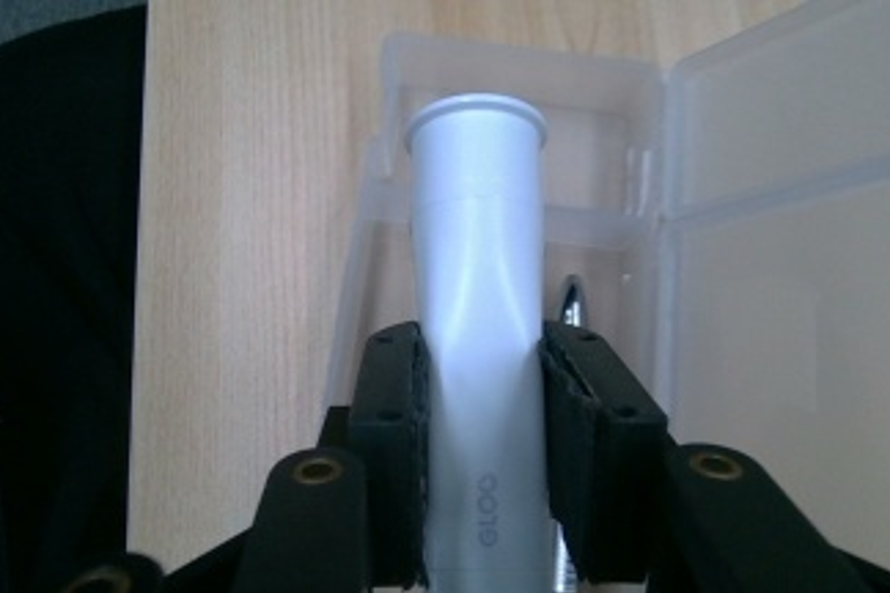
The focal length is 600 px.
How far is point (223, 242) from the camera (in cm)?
15.6
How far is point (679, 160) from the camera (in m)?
0.164
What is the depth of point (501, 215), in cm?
8.9
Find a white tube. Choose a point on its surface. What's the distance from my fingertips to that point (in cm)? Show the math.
Where the fingertips would meet: pixel (477, 364), depth ≈ 11.2 cm
White tube: pixel (476, 130), depth ≈ 9.2 cm
Ahead = object depth − fingertip depth = 9.2 − 11.2 = -2.0 cm
Right of the fingertips ≈ -0.2 cm
Down from the fingertips ≈ -3.7 cm
Straight-line distance = √(ahead² + right² + down²) = √((-2.0)² + (-0.2)² + (-3.7)²) = 4.2 cm
